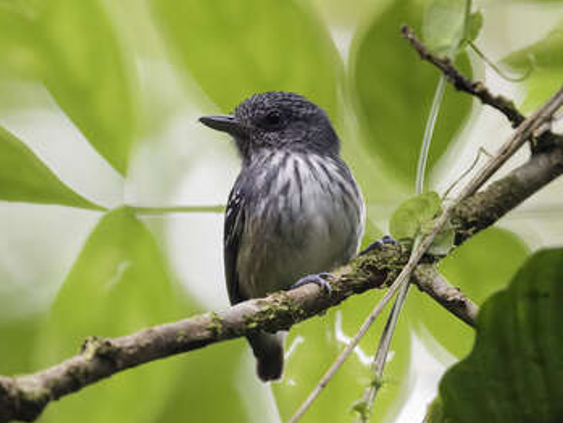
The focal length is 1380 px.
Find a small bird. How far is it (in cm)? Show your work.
Pixel: (284, 205)
Edges: (278, 376), (291, 92)
Apparent span = √((291 - 278)² + (376 - 92)²) = 284 px
Actual span ≈ 9.0 cm
Depth = focal length · actual span / apparent span = 1380 · 9.0 / 284 = 43.7 cm
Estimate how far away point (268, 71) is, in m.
0.295
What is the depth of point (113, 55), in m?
0.290
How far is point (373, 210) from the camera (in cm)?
32.1
